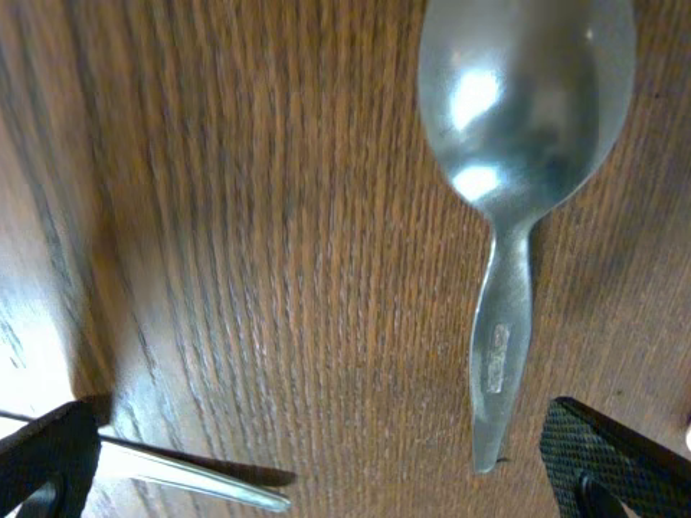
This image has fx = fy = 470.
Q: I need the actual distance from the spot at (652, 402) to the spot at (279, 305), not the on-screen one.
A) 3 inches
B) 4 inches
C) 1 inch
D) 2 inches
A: B
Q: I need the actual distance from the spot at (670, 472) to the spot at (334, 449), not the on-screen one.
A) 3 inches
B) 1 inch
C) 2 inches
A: A
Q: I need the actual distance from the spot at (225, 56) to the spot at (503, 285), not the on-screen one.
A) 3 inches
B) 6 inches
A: A
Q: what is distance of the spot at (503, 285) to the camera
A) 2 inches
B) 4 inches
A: B
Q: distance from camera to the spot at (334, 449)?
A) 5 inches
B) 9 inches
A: A
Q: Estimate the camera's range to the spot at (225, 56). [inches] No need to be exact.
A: 3 inches.
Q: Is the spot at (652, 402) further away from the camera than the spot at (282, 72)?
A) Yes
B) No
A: A
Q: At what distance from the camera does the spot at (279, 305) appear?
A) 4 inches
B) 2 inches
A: A
